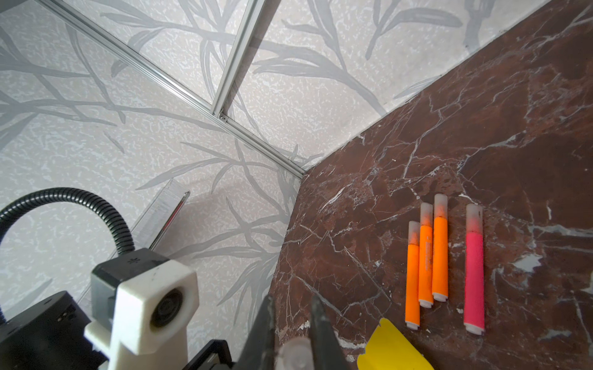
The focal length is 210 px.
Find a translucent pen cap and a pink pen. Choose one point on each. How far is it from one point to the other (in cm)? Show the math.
Translucent pen cap: pixel (472, 210), depth ≈ 25.4 cm
Pink pen: pixel (474, 234), depth ≈ 24.1 cm
Gap across the image ≈ 2.7 cm
Depth gap = 25.4 - 24.1 = 1.3 cm
Distance = √(gap across the image² + depth gap²) = √(2.7² + 1.3²) = 3.0 cm
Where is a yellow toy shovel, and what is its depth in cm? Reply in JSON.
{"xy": [390, 352], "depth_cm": 25.3}
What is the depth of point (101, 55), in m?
0.633
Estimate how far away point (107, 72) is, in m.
0.627
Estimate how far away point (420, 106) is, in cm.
44.0
